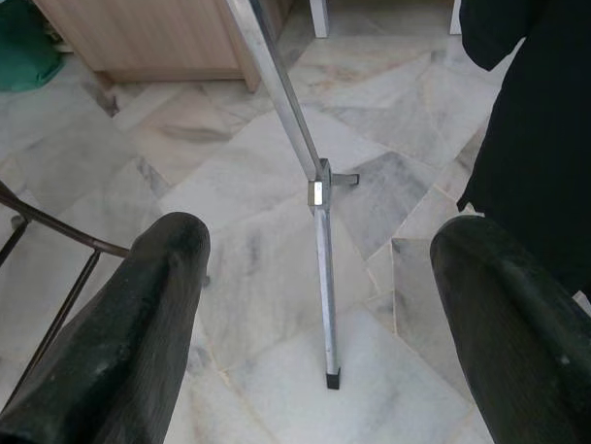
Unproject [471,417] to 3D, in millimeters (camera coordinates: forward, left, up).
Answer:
(636, -291, -323)

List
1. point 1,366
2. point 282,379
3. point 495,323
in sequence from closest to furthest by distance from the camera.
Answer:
point 495,323 → point 282,379 → point 1,366

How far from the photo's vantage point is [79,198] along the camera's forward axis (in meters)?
1.047

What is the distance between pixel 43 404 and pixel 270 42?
0.304 m

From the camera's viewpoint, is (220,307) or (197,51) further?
(197,51)

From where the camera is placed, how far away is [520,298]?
0.068m

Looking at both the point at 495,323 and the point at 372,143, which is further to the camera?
the point at 372,143

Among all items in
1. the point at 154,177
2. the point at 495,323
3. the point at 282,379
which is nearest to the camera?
the point at 495,323

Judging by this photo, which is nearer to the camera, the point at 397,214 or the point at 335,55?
the point at 397,214

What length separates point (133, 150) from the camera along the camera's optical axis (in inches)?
43.55

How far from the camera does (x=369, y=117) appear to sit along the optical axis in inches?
39.62

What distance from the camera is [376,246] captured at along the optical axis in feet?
2.710

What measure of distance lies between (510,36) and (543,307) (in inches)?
17.12

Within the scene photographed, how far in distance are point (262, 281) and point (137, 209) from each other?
407mm

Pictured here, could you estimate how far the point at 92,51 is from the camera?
1.128 metres

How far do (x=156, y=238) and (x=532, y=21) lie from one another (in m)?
0.453

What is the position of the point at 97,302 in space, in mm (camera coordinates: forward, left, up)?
(65, 34, -14)

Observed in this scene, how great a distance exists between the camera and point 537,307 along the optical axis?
6.5cm

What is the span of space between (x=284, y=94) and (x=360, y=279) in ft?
1.698

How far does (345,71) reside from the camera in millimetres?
1108

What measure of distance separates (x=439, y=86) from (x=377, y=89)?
15.9cm

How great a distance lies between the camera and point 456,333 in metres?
0.093

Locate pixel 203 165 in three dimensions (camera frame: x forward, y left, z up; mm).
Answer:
(1027, 246, 149)
